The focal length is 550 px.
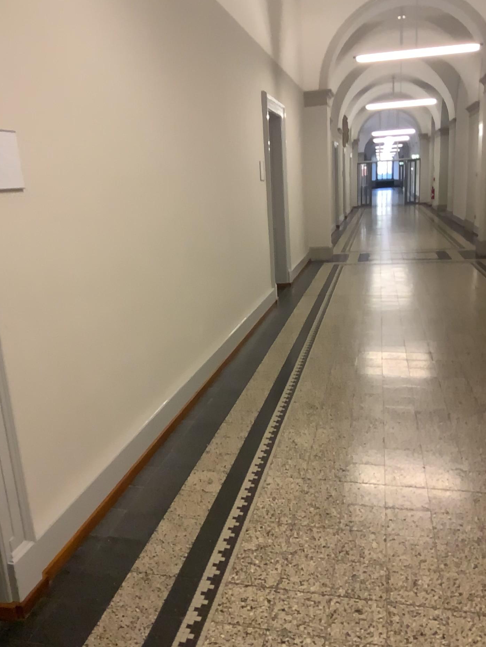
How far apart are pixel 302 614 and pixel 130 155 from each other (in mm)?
2355

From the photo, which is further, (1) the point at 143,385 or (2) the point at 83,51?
(1) the point at 143,385

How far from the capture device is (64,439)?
2.42m

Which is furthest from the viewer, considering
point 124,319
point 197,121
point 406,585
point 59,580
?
point 197,121

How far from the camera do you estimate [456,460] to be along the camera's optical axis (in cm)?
296

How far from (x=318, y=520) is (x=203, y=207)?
102 inches

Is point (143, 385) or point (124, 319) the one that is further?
point (143, 385)

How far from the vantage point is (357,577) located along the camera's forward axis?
2.14 metres

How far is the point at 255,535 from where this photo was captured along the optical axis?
2.43 meters

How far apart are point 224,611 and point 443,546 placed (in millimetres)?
941

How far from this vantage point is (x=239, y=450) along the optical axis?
3212 mm

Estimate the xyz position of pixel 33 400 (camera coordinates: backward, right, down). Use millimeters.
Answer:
(-2168, -821, 302)

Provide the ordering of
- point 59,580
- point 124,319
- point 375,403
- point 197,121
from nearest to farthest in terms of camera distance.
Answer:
point 59,580
point 124,319
point 375,403
point 197,121

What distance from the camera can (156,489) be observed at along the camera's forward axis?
111 inches

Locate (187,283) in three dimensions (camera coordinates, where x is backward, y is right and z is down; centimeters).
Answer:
(-395, -40, -29)

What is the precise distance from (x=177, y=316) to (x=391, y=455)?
1.63m

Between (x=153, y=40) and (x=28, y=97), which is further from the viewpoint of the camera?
(x=153, y=40)

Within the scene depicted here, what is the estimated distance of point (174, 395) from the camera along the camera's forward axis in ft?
11.9

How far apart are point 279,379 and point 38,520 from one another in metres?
2.36

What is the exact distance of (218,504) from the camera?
2678 mm

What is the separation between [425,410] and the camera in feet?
11.8

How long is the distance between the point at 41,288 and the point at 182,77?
7.53 ft

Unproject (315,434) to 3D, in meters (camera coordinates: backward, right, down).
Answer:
(-3.37, 0.44, 0.67)
